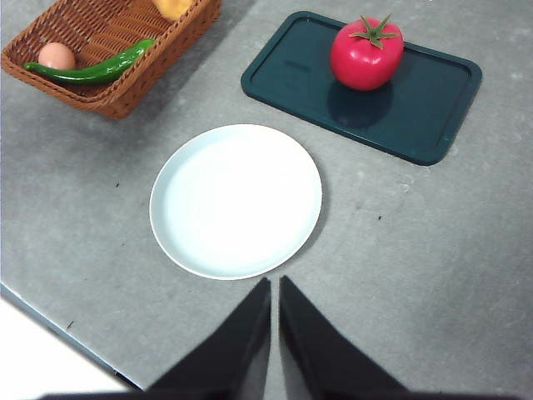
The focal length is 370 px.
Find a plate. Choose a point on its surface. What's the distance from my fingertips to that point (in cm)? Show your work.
Where the fingertips would meet: pixel (276, 289), depth ≈ 12.3 cm
Plate: pixel (236, 199), depth ≈ 41.4 cm
Forward = object depth - fingertip depth = 41.4 - 12.3 = 29.1 cm
Right of the fingertips ≈ -4.2 cm
Down from the fingertips ≈ -2.9 cm
Distance = √(forward² + right² + down²) = √(29.1² + (-4.2)² + (-2.9)²) = 29.5 cm
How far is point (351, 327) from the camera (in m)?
0.35
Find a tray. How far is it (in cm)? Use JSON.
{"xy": [410, 118], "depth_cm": 44.0}
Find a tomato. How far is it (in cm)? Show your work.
Position in the image: (367, 49)
Edge pixels: (330, 52), (402, 52)
Apparent span = 402 - 330 = 72 px
Physical span ≈ 8.0 cm
Depth = focal length × physical span / apparent span = 370 × 8.0 / 72 = 41.1 cm
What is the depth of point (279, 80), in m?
0.49
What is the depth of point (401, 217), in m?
0.39
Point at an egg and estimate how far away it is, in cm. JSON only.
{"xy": [56, 56], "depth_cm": 48.6}
